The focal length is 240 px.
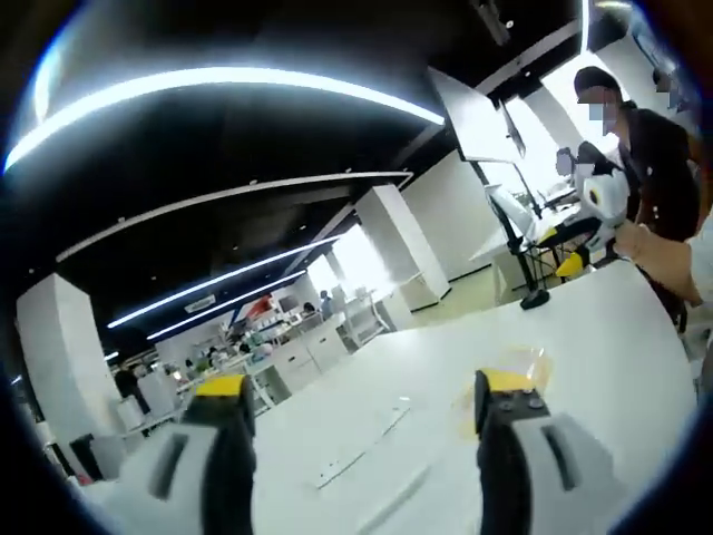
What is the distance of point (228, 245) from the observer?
12.468 ft

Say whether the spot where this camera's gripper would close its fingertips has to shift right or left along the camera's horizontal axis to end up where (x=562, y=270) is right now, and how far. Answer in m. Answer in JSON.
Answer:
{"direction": "right", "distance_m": 0.304}

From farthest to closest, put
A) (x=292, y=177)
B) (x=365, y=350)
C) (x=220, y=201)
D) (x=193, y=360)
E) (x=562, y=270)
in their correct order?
(x=193, y=360)
(x=292, y=177)
(x=220, y=201)
(x=365, y=350)
(x=562, y=270)

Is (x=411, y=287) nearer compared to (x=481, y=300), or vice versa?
(x=481, y=300)

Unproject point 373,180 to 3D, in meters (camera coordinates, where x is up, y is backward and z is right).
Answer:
(1.882, -4.771, 0.259)

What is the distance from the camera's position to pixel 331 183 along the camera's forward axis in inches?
159.94

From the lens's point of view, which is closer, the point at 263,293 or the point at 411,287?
the point at 411,287

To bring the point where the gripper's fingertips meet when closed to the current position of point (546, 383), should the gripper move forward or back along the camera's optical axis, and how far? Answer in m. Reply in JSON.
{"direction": "forward", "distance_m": 0.139}

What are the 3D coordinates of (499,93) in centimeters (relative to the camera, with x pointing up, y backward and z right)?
(369.7, -325.7, 291.5)

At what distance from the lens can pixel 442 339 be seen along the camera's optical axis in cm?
73.4

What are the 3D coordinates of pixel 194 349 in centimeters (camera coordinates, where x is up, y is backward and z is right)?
(-204.9, -456.4, -422.3)

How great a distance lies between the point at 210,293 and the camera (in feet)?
15.912

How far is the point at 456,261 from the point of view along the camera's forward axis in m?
5.049

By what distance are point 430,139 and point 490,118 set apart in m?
4.079

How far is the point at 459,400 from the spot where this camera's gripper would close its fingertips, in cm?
38.2

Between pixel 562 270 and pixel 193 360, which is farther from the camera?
pixel 193 360

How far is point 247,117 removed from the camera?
186.1 cm

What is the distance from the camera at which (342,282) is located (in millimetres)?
6211

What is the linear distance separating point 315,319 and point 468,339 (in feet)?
14.007

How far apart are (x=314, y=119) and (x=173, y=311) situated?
5.226 m

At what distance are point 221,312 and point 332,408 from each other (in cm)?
614.9

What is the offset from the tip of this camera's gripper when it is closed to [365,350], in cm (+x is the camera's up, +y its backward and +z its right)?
(-34.3, -95.2, 2.3)

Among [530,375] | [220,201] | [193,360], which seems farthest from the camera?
[193,360]

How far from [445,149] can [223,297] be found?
6.542m

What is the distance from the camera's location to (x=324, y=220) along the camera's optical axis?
17.854 ft

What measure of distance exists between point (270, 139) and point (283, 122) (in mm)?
293

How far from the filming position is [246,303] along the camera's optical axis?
5370 millimetres
